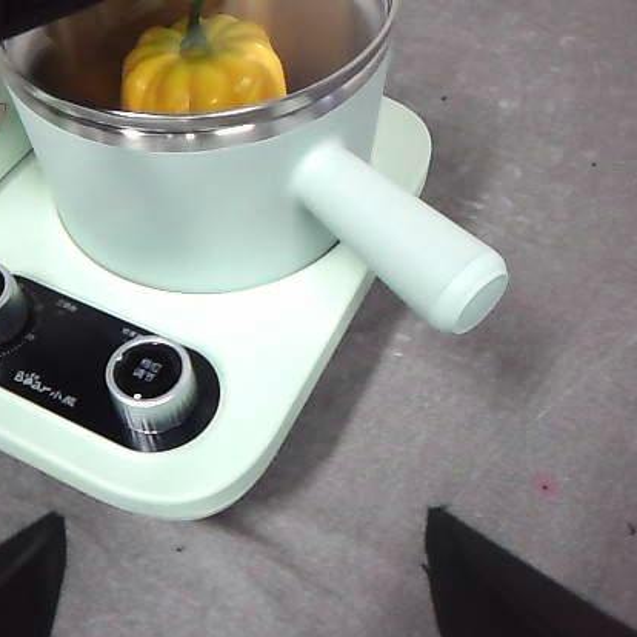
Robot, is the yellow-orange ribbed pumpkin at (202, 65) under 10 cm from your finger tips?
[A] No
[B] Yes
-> A
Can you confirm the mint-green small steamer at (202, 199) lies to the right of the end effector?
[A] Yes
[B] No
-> B
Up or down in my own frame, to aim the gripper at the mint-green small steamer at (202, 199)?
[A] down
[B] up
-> B
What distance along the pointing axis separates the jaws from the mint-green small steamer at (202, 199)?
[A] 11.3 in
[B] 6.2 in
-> B
